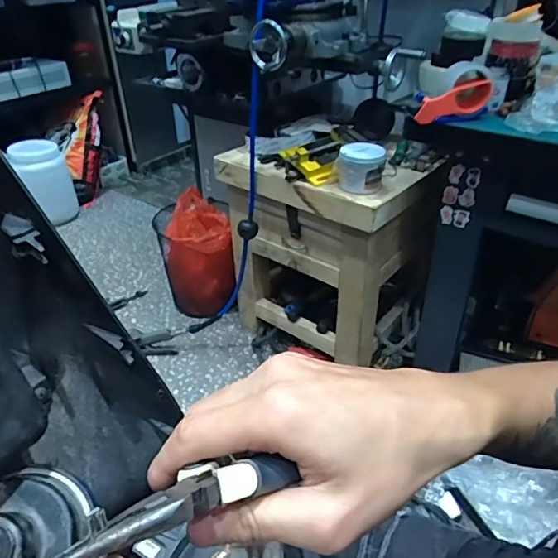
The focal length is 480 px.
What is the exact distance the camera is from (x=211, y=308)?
1604 millimetres

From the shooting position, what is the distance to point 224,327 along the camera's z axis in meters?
1.605

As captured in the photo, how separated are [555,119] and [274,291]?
2.928 ft

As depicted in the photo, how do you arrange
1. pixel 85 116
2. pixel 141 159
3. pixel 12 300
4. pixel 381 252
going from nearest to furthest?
1. pixel 12 300
2. pixel 381 252
3. pixel 85 116
4. pixel 141 159

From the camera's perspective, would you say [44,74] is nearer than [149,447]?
No

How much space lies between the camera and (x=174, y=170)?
2.381 meters

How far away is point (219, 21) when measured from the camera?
1.159 m

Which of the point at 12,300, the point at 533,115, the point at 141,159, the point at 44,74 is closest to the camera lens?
the point at 12,300

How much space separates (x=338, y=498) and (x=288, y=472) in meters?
0.026

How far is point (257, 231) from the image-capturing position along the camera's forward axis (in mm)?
1279

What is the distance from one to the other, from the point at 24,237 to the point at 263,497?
185 millimetres

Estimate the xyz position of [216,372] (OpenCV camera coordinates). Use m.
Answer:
(-0.186, 0.277, 1.430)

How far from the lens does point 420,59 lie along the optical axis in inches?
51.09

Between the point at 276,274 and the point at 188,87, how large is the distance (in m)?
0.609

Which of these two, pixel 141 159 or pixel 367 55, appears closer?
pixel 367 55

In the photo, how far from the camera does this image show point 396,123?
1451 mm

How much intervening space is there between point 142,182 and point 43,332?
6.963 feet

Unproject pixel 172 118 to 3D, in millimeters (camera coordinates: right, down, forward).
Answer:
(-488, -734, 2205)

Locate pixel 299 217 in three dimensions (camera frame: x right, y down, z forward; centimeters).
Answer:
(5.0, -15.1, 117.4)

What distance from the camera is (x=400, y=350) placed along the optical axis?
1.382 m

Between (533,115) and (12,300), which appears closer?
(12,300)

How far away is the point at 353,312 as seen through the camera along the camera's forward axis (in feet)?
3.957

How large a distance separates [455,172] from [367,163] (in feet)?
0.691
